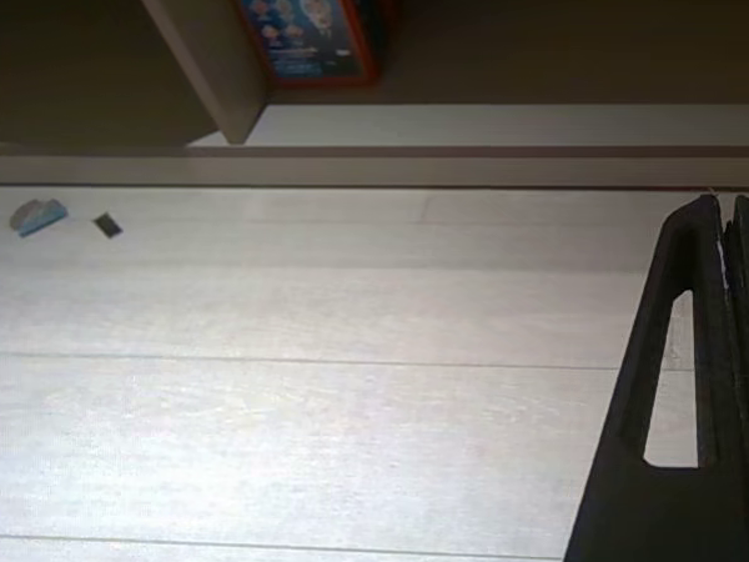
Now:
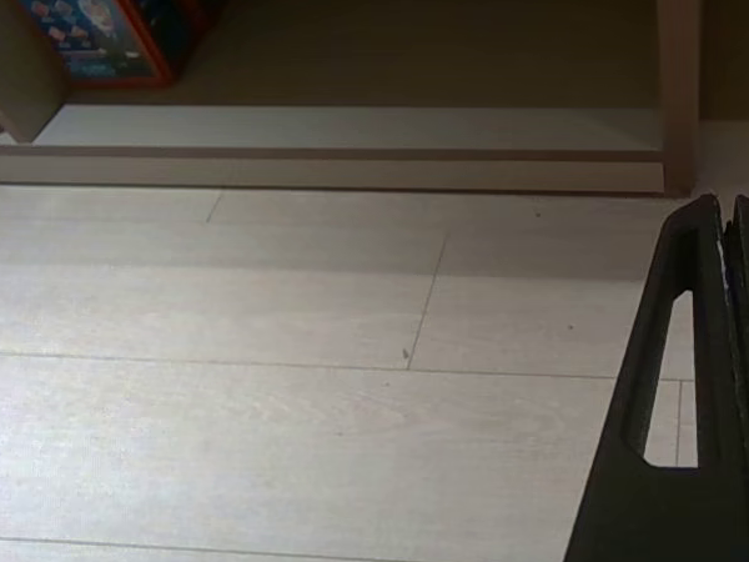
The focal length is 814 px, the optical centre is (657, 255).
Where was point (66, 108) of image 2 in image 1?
[270, 108]
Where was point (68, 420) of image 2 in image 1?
[327, 426]
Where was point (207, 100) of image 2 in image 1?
[416, 99]
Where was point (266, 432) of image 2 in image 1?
[538, 435]
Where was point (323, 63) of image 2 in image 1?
[527, 60]
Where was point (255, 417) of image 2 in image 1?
[522, 420]
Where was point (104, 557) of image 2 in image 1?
out of view
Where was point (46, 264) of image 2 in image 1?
[265, 267]
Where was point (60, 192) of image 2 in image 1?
[262, 195]
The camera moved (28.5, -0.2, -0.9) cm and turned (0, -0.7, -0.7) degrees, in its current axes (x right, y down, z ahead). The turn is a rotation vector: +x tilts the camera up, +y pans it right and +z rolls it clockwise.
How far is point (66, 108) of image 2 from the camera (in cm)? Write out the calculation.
Same point in image 1: (270, 108)
Lens distortion: too large to triangulate
Depth by eye ≈ 101.9 cm
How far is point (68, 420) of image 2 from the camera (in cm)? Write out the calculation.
Same point in image 1: (327, 426)
Lens distortion: too large to triangulate
Depth by eye ≈ 82.7 cm
